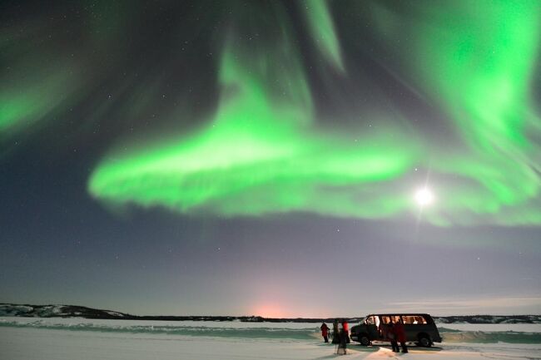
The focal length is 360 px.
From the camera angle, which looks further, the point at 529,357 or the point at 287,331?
the point at 287,331

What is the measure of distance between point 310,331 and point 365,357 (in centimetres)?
3332

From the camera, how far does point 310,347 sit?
22000 mm

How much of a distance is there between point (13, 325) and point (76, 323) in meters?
21.1

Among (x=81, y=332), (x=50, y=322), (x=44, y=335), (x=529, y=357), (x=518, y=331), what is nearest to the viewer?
(x=529, y=357)

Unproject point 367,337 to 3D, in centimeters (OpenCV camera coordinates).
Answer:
(664, 1077, 2455)

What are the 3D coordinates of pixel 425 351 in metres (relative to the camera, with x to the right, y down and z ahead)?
(9.25, 10.21, 21.36)

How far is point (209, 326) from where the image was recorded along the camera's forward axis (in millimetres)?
66312

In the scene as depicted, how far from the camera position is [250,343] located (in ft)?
80.8

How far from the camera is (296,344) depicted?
2475 centimetres

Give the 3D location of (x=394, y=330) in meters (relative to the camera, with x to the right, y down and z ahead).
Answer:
(7.05, 8.60, 20.47)

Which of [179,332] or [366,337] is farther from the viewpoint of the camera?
[179,332]

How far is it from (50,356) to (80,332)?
2250 cm

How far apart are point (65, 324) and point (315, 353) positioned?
5060 cm

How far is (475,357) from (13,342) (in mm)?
24745

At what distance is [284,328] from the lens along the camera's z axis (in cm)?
5741

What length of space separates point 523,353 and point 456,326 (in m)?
59.9

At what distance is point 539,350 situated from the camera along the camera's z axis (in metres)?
22.3

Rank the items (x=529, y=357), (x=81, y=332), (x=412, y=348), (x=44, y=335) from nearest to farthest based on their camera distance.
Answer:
(x=529, y=357) → (x=412, y=348) → (x=44, y=335) → (x=81, y=332)

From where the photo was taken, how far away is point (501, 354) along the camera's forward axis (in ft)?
63.7

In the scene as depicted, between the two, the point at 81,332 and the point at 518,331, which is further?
the point at 518,331

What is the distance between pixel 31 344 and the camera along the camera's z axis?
19312mm

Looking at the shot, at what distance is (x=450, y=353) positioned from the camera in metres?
19.8
